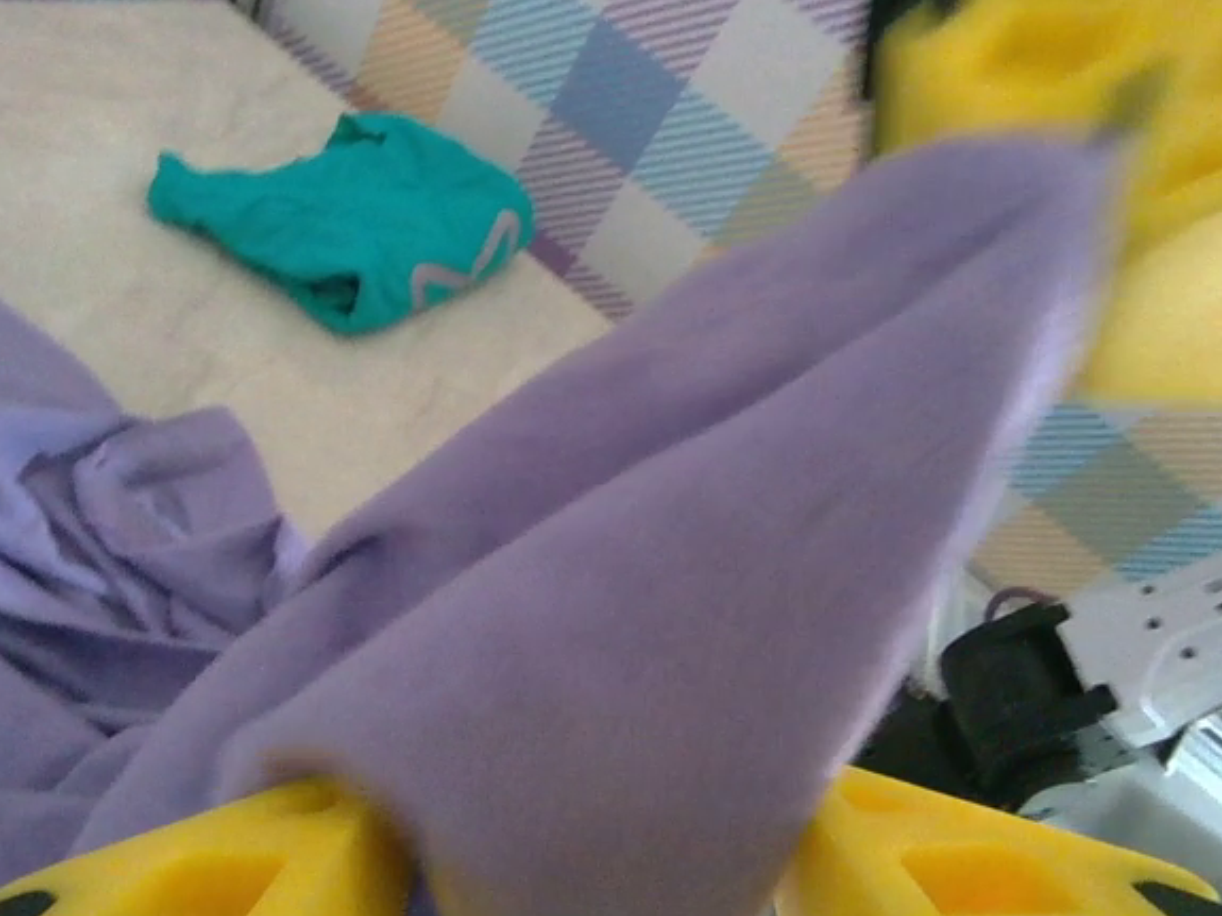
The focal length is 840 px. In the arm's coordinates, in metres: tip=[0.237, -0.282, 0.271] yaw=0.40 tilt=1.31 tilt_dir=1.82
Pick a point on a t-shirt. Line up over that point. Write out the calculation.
T-shirt: at (636, 613)
Going straight down, the gripper lands at: (590, 803)
Offset right in the picture ≈ -0.011 m, after correcting for the viewing angle (in raw pixels, the point is right of the landing spot)
Offset up in the picture ≈ 0.002 m
Picture right, in the arm's axes = (cos(yaw), sin(yaw)) = (cos(0.40), sin(0.40)) = (0.921, 0.389)
Picture up, in the arm's axes = (-sin(yaw), cos(yaw)) = (-0.389, 0.921)
Move = offset right * picture right + offset up * picture up = -0.011 * (0.921, 0.389) + 0.002 * (-0.389, 0.921) = (-0.011, -0.002) m
Goal = tip + move = (0.237, -0.282) + (-0.011, -0.002) = (0.226, -0.284) m
Distance to move = sqrt((-0.011)^2 + (-0.002)^2) = 0.011 m
Lined up before moving (within 0.02 m)? 0.011 < 0.02, so yes
